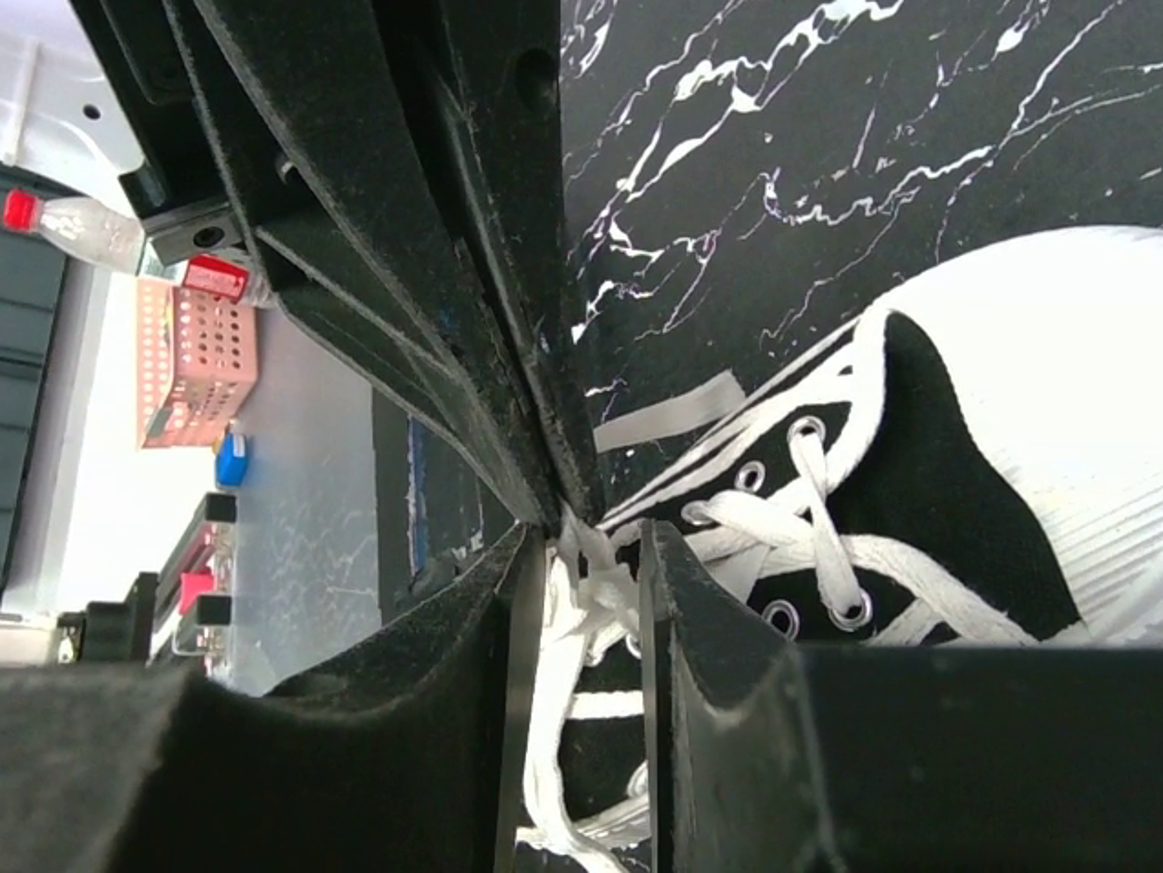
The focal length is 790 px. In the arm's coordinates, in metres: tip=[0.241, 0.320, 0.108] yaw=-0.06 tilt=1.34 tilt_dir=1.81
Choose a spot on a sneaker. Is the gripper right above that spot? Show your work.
Sneaker: at (986, 455)
Going straight down, the gripper lands at: (587, 536)
Error right in the image ≈ 0.054 m
Error up in the image ≈ 0.011 m
Image right, in the arm's axes = (cos(yaw), sin(yaw)) = (cos(-0.06), sin(-0.06)) = (0.998, -0.060)
Image up, in the arm's axes = (-sin(yaw), cos(yaw)) = (0.060, 0.998)
Move = error right × image right + error up × image up = 0.054 × (0.998, -0.060) + 0.011 × (0.060, 0.998) = (0.055, 0.008) m
New position = tip + move = (0.241, 0.320) + (0.055, 0.008) = (0.296, 0.328) m
Length of the move = √(0.055² + 0.008²) = 0.056 m
Lined up (within 0.02 m)? 0.056 ≥ 0.02, so no
